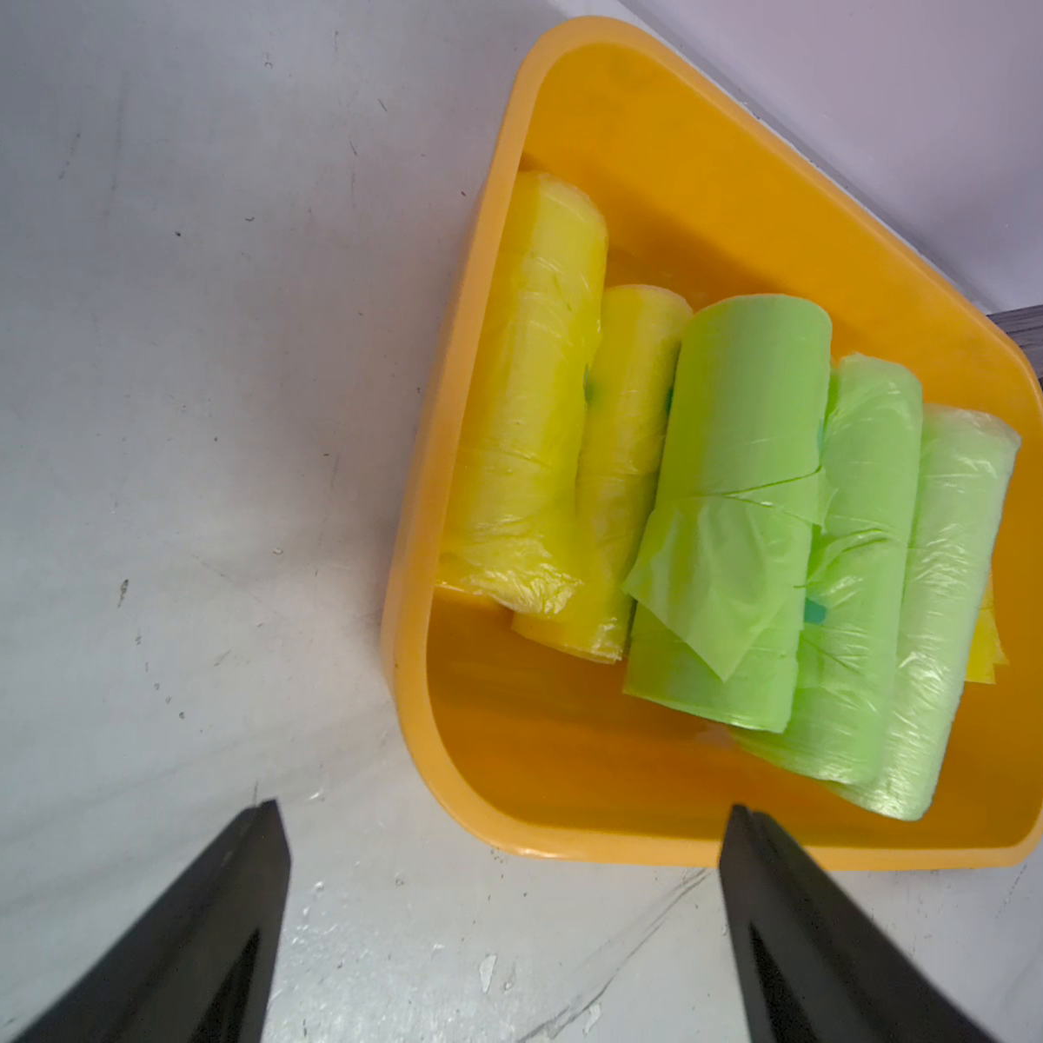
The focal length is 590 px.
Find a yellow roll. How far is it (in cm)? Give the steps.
Position in the image: (630, 381)
Edges: (564, 650), (664, 289)
Apparent size = √((664 - 564)² + (650 - 289)²) = 375 px
True size ≈ 13.0 cm
Distance = focal length × true size / apparent size = 590 × 13.0 / 375 = 20.5 cm
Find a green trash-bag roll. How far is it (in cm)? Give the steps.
Position in the image: (717, 577)
Edges: (697, 714), (758, 296)
Apparent size = √((758 - 697)² + (714 - 296)²) = 422 px
True size ≈ 12.5 cm
Distance = focal length × true size / apparent size = 590 × 12.5 / 422 = 17.5 cm
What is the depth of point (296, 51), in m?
0.211
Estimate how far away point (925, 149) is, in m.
0.385
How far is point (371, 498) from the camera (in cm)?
20.9
